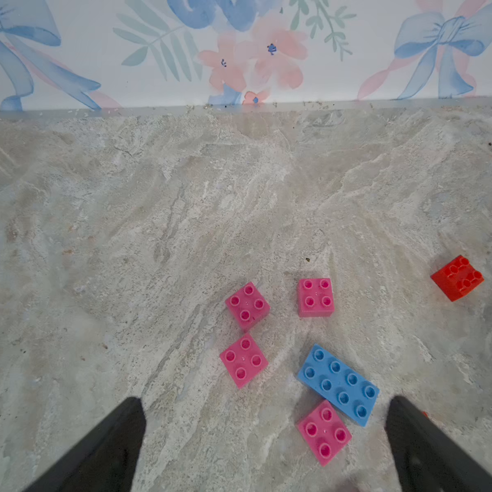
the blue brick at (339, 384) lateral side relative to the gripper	right
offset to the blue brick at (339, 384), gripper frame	6.2 cm to the right, 11.3 cm down, 9.8 cm forward
